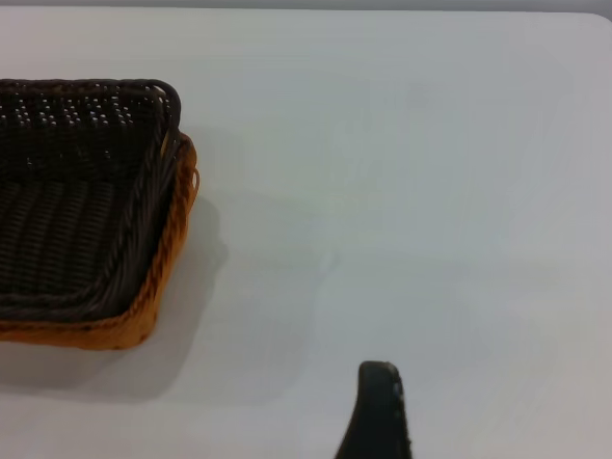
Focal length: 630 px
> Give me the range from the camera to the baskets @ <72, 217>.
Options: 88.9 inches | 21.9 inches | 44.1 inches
21.9 inches
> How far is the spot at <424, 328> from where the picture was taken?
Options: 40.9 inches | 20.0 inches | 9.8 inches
20.0 inches
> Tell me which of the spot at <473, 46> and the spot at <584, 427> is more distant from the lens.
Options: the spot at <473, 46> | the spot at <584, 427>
the spot at <473, 46>
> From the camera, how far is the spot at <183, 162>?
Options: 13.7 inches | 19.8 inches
19.8 inches
